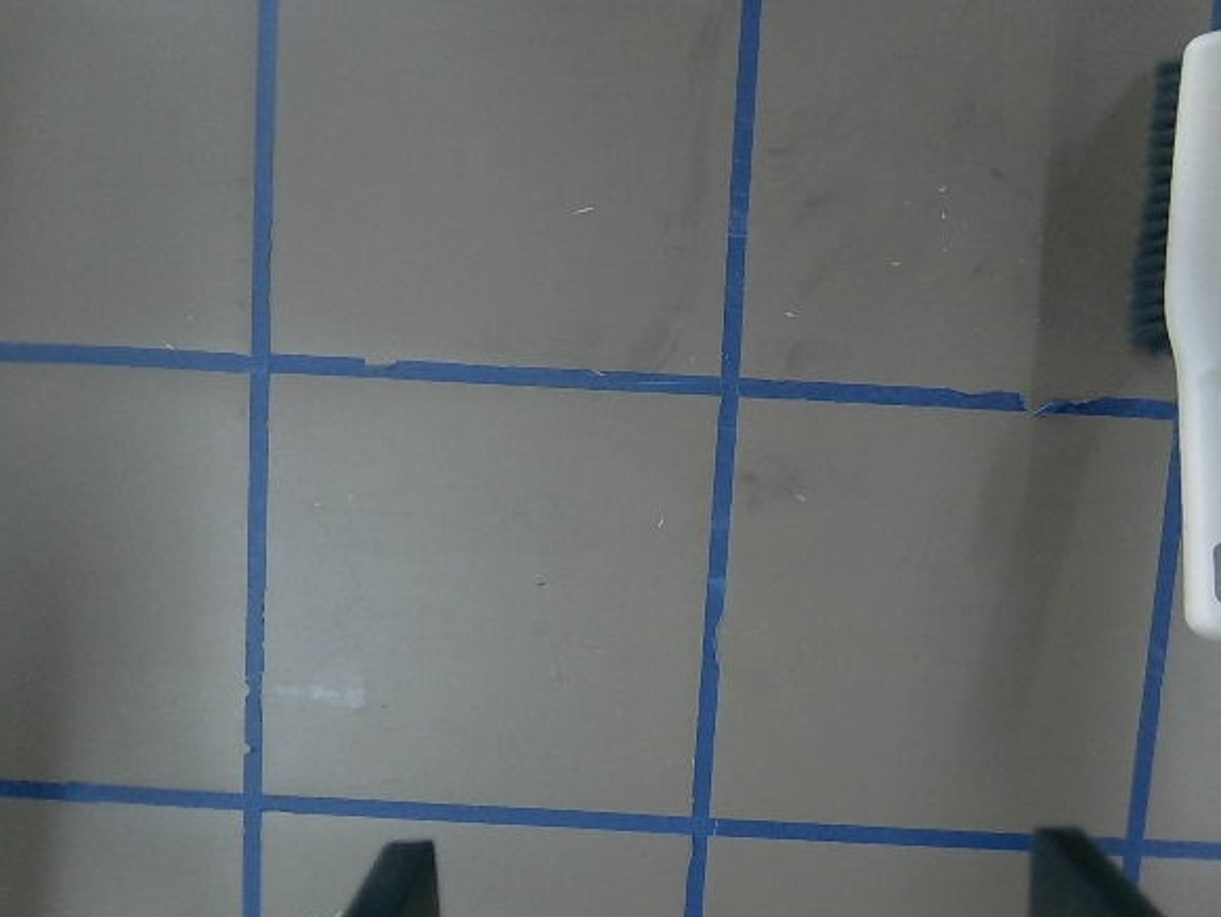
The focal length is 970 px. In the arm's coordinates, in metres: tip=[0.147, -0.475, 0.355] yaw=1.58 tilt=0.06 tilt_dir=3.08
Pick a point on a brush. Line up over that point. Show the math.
Brush: pixel (1207, 313)
Spot straight below the gripper: (681, 588)
Offset right in the image ≈ 0.244 m
Offset up in the image ≈ 0.131 m
Image right, in the arm's axes = (cos(yaw), sin(yaw)) = (cos(1.58), sin(1.58)) = (-0.009, 1.000)
Image up, in the arm's axes = (-sin(yaw), cos(yaw)) = (-1.000, -0.009)
Move = offset right · image right + offset up · image up = 0.244 · (-0.009, 1.000) + 0.131 · (-1.000, -0.009) = (-0.133, 0.243) m
Goal = tip + move = (0.147, -0.475) + (-0.133, 0.243) = (0.014, -0.232) m
Distance to move = √((-0.133)² + 0.243²) = 0.277 m
Already lined up (within 0.02 m)? 0.277 ≥ 0.02, so no
